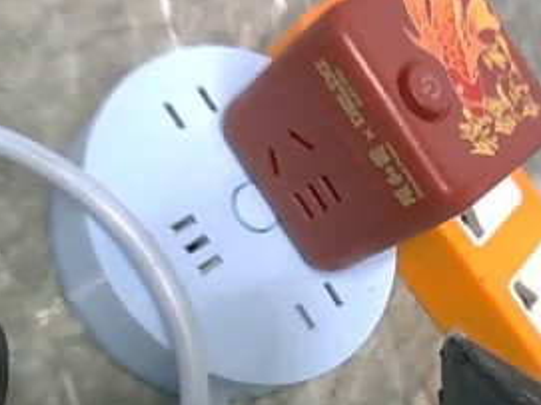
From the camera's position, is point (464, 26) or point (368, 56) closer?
point (368, 56)

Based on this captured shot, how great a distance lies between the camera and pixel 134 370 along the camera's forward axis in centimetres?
21.1

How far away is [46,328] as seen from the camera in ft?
0.677

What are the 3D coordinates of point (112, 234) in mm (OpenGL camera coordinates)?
(-39, -8, -193)

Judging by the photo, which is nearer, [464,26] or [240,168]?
[464,26]

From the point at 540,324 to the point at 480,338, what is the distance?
0.020 metres

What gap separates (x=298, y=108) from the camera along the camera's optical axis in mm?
194

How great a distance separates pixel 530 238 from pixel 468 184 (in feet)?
0.341

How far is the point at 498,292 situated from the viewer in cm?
25.6

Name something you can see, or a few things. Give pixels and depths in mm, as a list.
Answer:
- dark red cube [386, 114]: 176 mm
- round pale-blue socket hub [196, 174]: 213 mm

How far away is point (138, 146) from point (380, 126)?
66 mm

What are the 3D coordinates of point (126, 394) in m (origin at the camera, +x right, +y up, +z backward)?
(-0.040, -0.053, -0.211)

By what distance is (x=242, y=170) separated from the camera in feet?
0.723

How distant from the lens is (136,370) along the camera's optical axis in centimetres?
21.1

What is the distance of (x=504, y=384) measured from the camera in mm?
116

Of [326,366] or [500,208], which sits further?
[500,208]

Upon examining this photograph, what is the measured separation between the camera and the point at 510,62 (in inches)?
7.98

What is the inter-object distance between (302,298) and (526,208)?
10.3 centimetres
